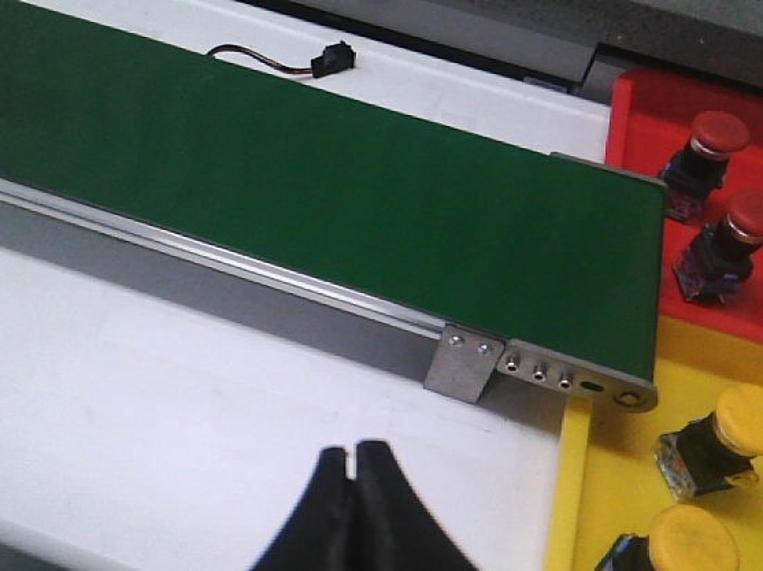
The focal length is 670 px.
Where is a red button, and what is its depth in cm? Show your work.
Position in the image: (719, 130)
Edge pixels: (692, 132), (748, 132)
Size in pixels = 748 - 692 = 56 px
Real size ≈ 3.6 cm
Distance from the camera = focal length * real size / size in pixels = 670 * 3.6 / 56 = 43.1 cm
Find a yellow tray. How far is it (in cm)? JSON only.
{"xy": [610, 493], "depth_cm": 38.0}
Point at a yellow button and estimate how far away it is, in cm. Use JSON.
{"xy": [692, 551], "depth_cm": 29.0}
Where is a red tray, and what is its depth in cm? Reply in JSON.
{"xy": [656, 103], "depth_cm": 56.5}
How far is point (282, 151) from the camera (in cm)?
41.3
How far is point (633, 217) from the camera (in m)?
0.409
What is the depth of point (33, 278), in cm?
42.8
